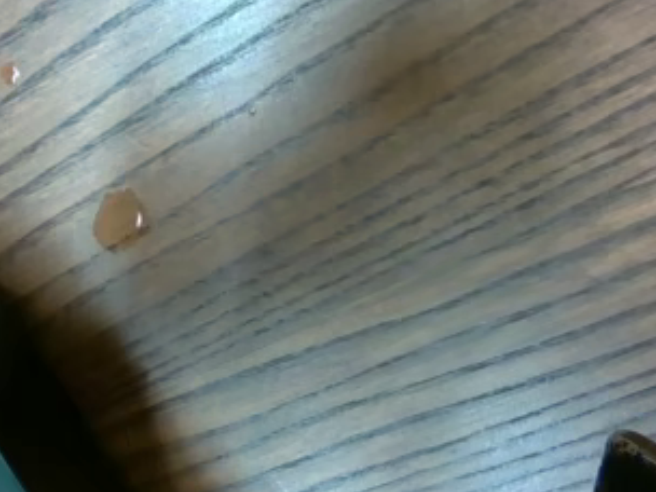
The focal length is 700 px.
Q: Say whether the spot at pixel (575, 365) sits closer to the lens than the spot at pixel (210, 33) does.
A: No
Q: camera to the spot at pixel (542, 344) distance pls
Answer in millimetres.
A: 171
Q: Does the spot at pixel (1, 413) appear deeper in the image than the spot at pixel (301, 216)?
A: No
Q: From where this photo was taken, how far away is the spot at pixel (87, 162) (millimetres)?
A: 157
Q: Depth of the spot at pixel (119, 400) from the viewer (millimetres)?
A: 177
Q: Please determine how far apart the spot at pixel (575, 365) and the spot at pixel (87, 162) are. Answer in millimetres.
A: 124
